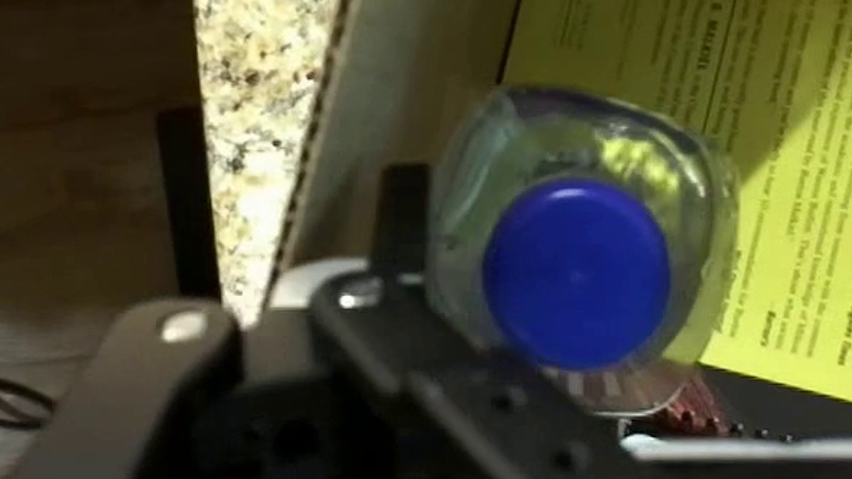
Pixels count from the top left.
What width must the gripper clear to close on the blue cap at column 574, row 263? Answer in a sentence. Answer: For the blue cap at column 574, row 263, the width is 3.1 cm.
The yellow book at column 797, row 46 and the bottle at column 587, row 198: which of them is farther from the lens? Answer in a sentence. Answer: Of the two, the yellow book at column 797, row 46 and the bottle at column 587, row 198, the farther is the yellow book.
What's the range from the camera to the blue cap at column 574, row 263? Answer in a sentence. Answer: Measured from the camera, the blue cap at column 574, row 263 is 17.4 cm away.
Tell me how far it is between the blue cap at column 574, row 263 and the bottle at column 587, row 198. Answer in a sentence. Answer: The blue cap at column 574, row 263 and the bottle at column 587, row 198 sit about 1.1 cm from each other.
